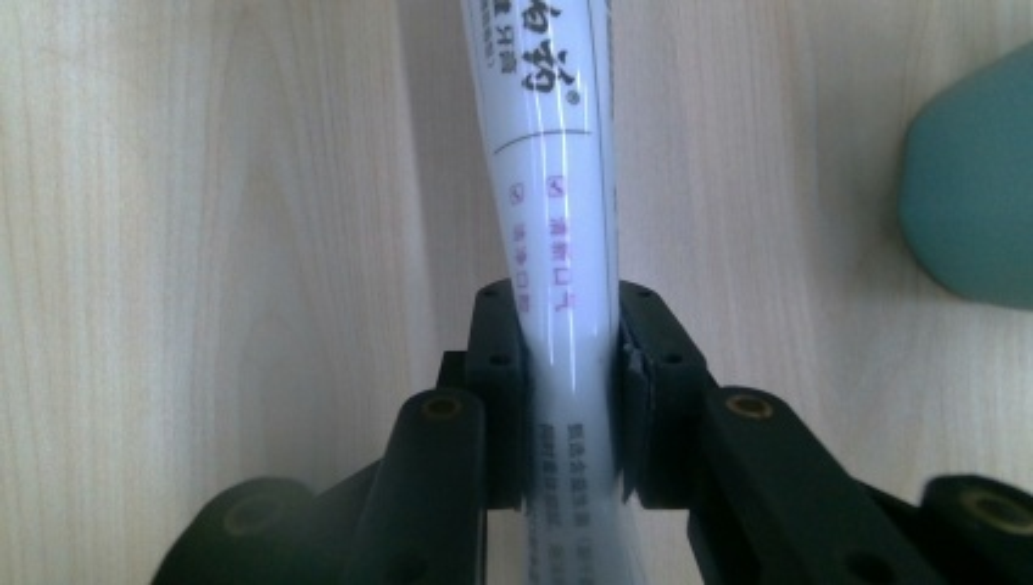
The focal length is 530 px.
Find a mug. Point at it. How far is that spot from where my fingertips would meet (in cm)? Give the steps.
Where the fingertips would meet: pixel (557, 322), depth ≈ 11.2 cm
Mug: pixel (975, 198), depth ≈ 13.3 cm
Ahead = object depth - fingertip depth = 13.3 - 11.2 = 2.1 cm
Right of the fingertips ≈ 10.8 cm
Down from the fingertips ≈ -3.0 cm
Distance = sqrt(ahead^2 + right^2 + down^2) = sqrt(2.1^2 + 10.8^2 + (-3.0)^2) = 11.4 cm
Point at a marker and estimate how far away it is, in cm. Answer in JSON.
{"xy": [549, 147], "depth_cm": 7.6}
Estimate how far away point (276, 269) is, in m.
0.142
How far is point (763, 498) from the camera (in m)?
0.055
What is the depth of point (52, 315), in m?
0.136
